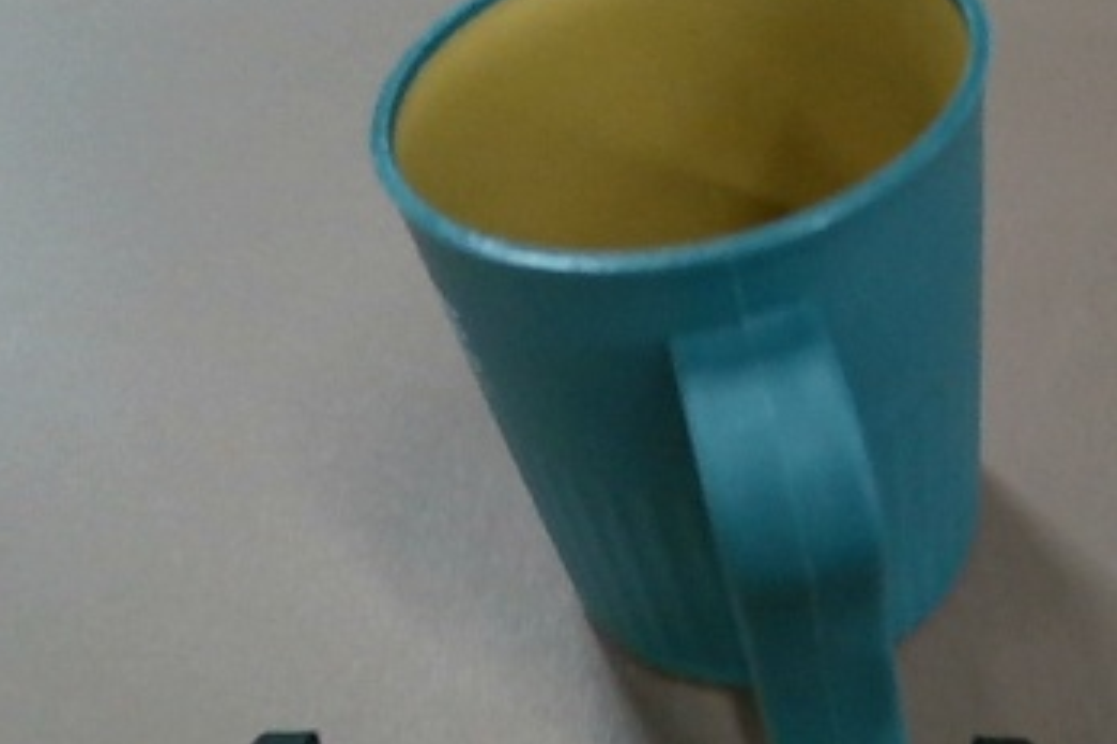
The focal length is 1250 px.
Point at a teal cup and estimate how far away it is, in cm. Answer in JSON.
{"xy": [682, 161], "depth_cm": 21.8}
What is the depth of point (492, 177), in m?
0.192
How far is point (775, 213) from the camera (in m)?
0.226
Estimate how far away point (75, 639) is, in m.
0.236
